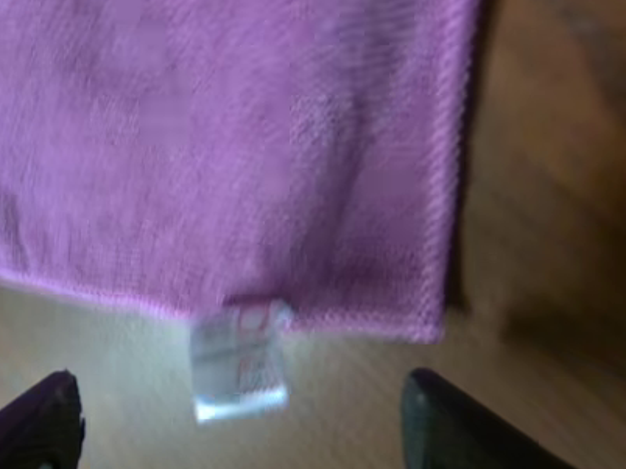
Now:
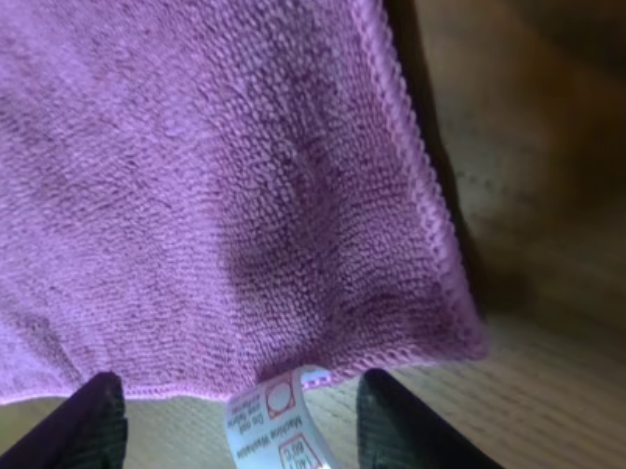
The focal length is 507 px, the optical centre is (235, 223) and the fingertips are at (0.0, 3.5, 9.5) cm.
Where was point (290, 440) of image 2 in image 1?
[253, 356]
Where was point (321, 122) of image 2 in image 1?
[380, 88]
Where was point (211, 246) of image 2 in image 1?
[221, 173]
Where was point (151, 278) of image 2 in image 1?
[146, 185]
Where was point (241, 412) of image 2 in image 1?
[210, 322]
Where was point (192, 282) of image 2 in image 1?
[188, 200]
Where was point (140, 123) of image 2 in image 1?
[202, 31]
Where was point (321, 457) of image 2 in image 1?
[279, 377]
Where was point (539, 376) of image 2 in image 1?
[474, 370]
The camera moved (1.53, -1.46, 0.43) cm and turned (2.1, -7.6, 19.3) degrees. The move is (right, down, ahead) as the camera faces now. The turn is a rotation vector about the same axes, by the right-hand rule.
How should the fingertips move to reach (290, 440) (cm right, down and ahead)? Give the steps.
Same point in image 1: (253, 356)
Lens distortion: small
Corrected for the turn = (253, 356) rotated by (-2.1, 7.6, -19.3) degrees = (368, 353)
Disparity in y = 353 − 440 = -87 px
Pixels from centre = 353 − 223 = 130 px
Depth = (focal length × move down − pixels from centre × move ahead) ÷ disparity = (507 × (-1.46) − 130 × 0.43) ÷ (-87) = (-740.22 − 55.9) ÷ (-87) = -796.12 ÷ (-87) = 9.2 cm
Right of the camera = (x − centre x) × depth ÷ focal length = (290 − 235) × 9.2 ÷ 507 = 1.0 cm
Down from the camera = (y − centre y) × depth ÷ focal length = (440 − 223) × 9.2 ÷ 507 = 3.9 cm
Offset = (right, down, depth) − fingertips = (1.0, 3.9, 9.2) − (0.0, 3.5, 9.5) = (1.0, 0.4, -0.3) cm
Between the fingers? yes
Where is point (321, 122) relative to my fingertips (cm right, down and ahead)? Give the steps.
Same point in image 1: (380, 88)
Lens distortion: small
Corrected for the turn = (380, 88) rotated by (-2.1, 7.6, -19.3) degrees = (400, 49)
Disparity in x = 400 − 321 = 79 px
Pixels from centre = 400 − 235 = 165 px
Depth = (focal length × move right − pixels from centre × move ahead) ÷ disparity = (507 × 1.53 − 165 × 0.43) ÷ 79 = (775.71 − 70.95) ÷ 79 = 704.76 ÷ 79 = 8.9 cm
Right of the camera = (x − centre x) × depth ÷ focal length = (321 − 235) × 8.9 ÷ 507 = 1.5 cm
Down from the camera = (y − centre y) × depth ÷ focal length = (122 − 223) × 8.9 ÷ 507 = -1.8 cm
Offset = (right, down, depth) − fingertips = (1.5, -1.8, 8.9) − (0.0, 3.5, 9.5) = (1.5, -5.3, -0.6) cm
Between the fingers? no
